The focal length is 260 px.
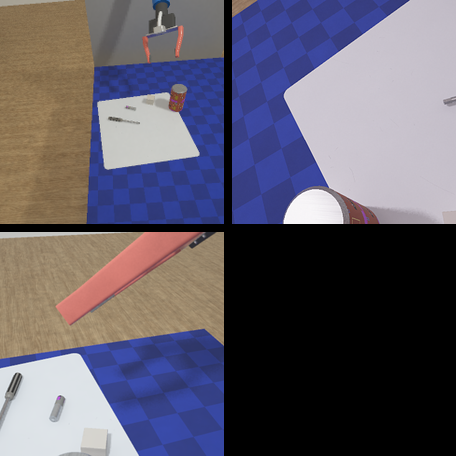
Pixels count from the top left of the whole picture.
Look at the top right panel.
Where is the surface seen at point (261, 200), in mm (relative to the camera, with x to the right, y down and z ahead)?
(-126, 135, 400)

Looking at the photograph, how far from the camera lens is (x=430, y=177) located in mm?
328

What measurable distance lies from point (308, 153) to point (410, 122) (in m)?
0.160

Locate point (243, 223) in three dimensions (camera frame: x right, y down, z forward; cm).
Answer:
(-15.0, 16.7, 39.3)

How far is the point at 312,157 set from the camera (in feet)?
1.320

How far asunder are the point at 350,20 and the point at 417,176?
32.2 centimetres

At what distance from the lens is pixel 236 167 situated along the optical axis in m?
0.446

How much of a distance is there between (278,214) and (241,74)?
0.312 m

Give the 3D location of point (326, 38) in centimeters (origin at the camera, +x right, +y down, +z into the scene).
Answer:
(-3.4, -14.2, 51.0)

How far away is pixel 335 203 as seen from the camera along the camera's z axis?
229mm

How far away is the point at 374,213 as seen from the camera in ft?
1.089

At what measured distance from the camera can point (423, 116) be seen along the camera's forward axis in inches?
14.44

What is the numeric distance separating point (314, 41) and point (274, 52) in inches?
3.76

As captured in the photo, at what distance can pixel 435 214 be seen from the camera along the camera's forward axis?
30.7 cm

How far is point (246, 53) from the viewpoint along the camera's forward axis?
582 mm

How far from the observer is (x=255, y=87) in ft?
1.709

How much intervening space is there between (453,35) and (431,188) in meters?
0.236
